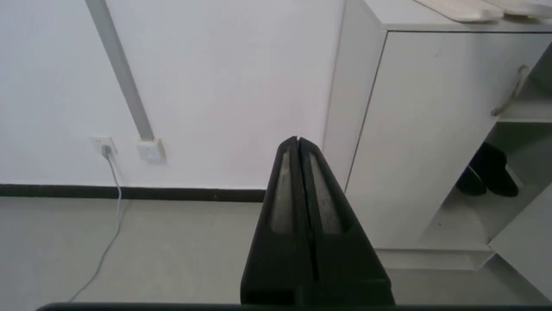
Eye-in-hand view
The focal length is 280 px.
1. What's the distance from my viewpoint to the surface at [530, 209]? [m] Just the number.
0.558
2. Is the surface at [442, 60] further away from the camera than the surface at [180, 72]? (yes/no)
No.
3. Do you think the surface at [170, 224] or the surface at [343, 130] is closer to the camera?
surface at [343, 130]
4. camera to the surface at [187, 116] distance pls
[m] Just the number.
0.673
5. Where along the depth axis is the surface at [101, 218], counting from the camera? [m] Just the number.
0.819
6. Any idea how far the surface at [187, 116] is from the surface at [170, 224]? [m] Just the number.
0.338
